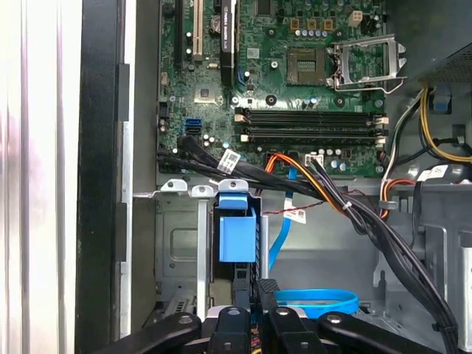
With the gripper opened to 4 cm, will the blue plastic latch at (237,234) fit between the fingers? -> Yes.
